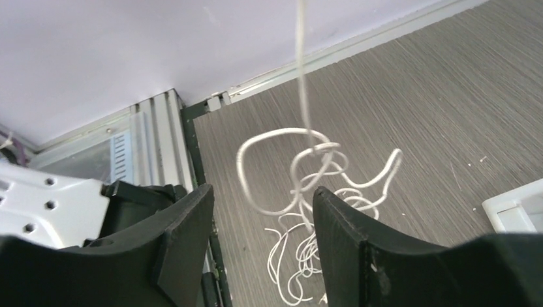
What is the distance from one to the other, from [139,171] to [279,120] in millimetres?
230

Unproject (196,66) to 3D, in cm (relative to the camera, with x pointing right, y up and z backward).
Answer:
(-13.6, 15.6, -50.7)

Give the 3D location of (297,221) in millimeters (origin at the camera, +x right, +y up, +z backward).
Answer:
(32, -84, -344)

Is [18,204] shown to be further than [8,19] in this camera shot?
No

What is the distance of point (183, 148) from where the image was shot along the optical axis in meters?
0.444

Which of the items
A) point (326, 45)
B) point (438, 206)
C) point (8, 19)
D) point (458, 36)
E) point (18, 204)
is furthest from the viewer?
point (326, 45)

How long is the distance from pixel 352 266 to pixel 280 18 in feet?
1.586

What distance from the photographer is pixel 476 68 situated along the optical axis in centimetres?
40.7

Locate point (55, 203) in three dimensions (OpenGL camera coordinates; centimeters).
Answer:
(-15.4, -3.6, -19.7)

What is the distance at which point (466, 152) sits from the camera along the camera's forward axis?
13.58 inches

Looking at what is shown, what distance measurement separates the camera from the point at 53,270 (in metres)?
0.041

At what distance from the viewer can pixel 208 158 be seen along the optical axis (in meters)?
0.425

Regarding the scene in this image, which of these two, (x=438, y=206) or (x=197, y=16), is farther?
(x=197, y=16)

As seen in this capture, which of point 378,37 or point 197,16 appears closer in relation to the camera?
point 197,16

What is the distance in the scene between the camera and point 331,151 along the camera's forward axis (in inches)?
14.71

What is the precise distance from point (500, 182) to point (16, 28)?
0.634 meters

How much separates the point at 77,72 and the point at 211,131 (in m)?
0.234

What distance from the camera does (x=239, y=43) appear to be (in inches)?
19.54

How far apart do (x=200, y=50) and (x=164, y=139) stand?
16.5cm

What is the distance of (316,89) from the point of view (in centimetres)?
45.1

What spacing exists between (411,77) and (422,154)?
0.133 m

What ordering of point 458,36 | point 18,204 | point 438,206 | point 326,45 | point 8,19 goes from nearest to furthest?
point 18,204 < point 438,206 < point 8,19 < point 458,36 < point 326,45

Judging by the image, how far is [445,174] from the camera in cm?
33.6
